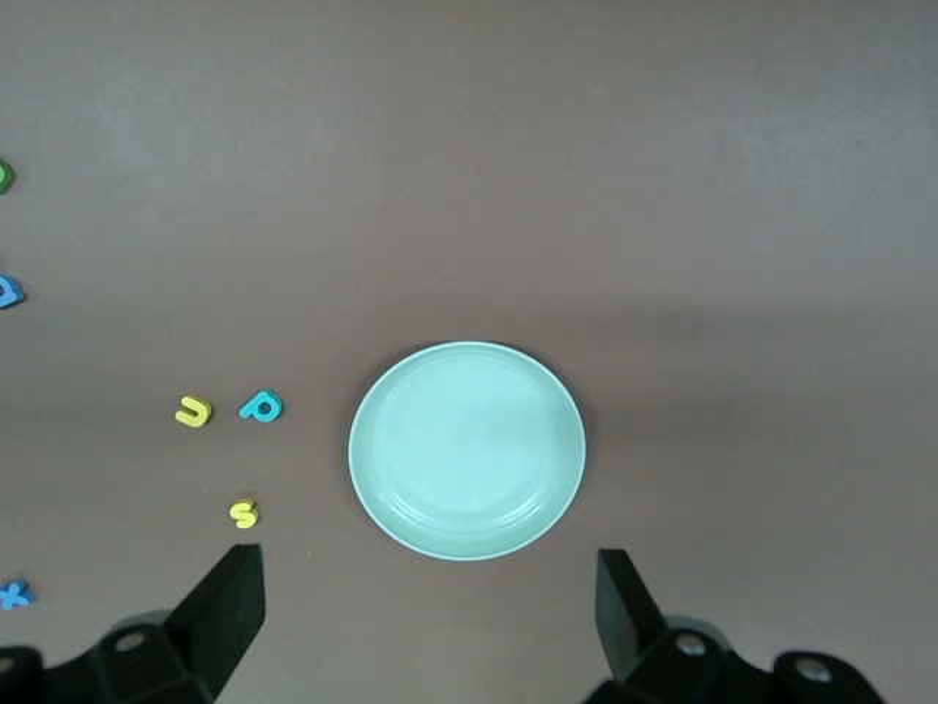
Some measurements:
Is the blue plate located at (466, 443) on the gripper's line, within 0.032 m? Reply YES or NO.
NO
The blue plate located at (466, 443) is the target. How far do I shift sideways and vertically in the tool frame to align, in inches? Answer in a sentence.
The in-plane displacement from the gripper axis to the blue plate located at (466, 443) amounts to 0.3 in to the right and 2.2 in down.
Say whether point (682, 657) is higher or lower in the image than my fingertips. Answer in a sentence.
In the image, point (682, 657) appears lower than the fingertips.
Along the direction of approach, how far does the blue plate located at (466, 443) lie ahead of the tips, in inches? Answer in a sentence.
The along-axis distance from the fingertips to the blue plate located at (466, 443) works out to 12.8 in.
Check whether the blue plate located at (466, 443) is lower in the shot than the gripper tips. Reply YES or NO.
NO.
